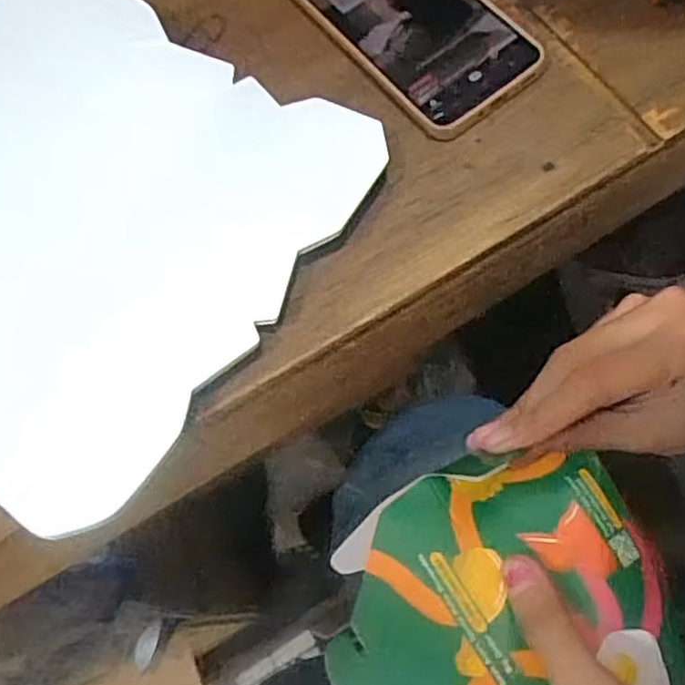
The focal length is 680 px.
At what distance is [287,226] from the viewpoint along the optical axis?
37.8 cm

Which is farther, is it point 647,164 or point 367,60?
point 367,60

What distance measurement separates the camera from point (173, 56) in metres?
0.409

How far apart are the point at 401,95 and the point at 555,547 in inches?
9.83

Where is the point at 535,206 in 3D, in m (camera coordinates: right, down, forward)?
(0.099, -0.070, 0.330)

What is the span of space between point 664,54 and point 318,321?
0.780 feet

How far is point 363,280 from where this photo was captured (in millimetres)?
345

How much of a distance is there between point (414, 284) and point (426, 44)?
143mm

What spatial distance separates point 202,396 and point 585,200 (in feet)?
0.696

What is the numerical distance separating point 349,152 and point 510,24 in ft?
0.394

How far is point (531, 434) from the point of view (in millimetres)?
251

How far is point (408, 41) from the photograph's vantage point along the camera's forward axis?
376 millimetres

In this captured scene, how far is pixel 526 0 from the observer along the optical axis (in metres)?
0.382

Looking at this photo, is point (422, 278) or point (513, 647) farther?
point (422, 278)

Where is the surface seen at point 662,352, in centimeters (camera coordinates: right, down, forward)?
(12.0, 0.4, 23.5)

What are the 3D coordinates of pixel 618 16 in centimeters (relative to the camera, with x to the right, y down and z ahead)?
(15.7, -18.6, 35.5)

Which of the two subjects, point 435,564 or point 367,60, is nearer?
point 435,564

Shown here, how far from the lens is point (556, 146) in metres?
0.340

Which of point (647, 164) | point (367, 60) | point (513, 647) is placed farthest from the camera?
point (367, 60)

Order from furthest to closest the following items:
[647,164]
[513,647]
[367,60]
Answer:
[367,60] > [647,164] > [513,647]

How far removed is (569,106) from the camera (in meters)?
0.347

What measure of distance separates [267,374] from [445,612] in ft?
0.474

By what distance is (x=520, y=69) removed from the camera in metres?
0.350
